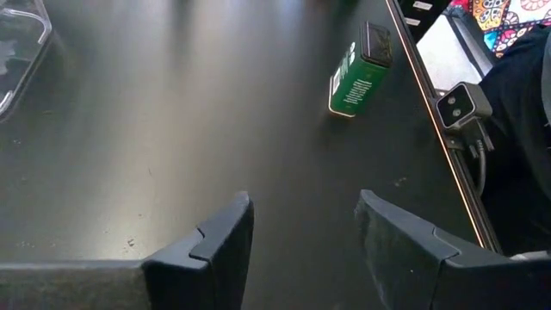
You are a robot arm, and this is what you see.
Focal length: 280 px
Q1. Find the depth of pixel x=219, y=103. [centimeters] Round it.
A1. Around 29 centimeters.

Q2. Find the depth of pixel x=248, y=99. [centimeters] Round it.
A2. Around 30 centimeters.

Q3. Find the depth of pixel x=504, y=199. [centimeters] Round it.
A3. Around 34 centimeters.

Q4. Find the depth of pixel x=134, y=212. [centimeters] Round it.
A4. Around 22 centimeters.

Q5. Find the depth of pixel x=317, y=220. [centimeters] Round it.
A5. Around 25 centimeters.

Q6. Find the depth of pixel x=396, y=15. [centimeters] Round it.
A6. Around 46 centimeters.

